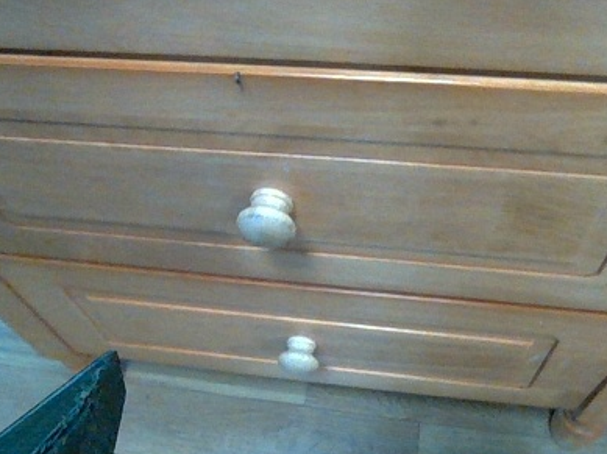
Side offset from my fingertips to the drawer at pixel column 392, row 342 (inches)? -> 1.5 inches to the right
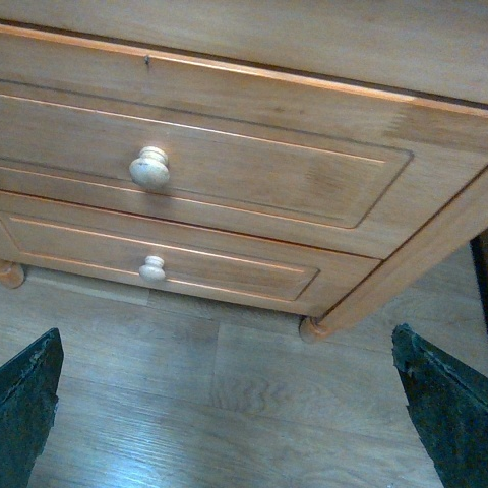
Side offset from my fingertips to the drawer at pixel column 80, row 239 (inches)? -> 4.3 inches to the left
